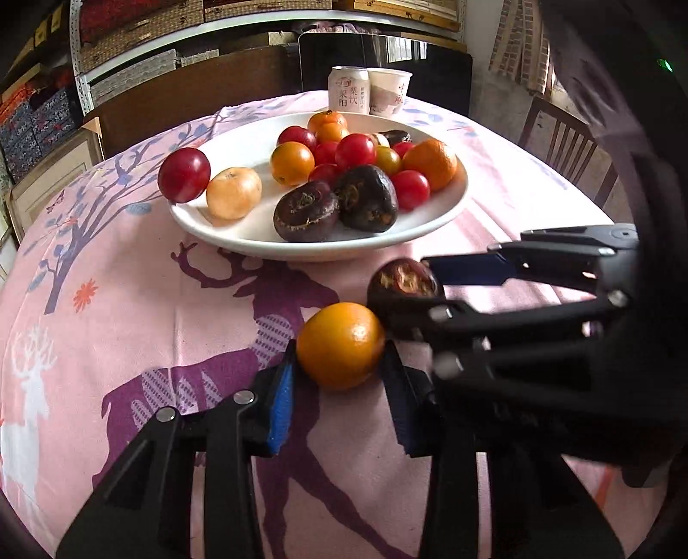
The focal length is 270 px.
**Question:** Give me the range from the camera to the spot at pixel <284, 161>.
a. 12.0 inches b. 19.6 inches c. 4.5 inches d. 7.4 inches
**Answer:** d

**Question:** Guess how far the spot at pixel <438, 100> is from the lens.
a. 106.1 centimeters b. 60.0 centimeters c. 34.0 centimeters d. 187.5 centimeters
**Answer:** a

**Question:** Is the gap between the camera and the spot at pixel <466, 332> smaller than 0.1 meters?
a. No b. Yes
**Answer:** b

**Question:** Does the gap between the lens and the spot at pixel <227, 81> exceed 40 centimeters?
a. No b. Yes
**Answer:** b

